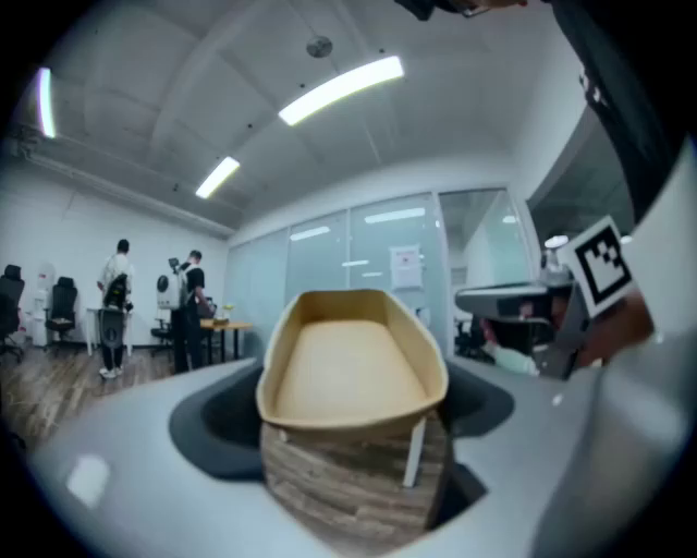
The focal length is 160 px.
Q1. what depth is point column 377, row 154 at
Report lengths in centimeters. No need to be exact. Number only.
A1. 179

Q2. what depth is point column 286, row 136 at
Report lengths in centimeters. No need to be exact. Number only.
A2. 198

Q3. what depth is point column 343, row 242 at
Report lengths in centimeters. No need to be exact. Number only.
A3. 205

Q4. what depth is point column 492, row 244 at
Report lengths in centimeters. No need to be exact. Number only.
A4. 140

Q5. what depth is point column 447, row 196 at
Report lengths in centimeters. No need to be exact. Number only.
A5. 165

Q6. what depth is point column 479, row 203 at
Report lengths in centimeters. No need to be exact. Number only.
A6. 149

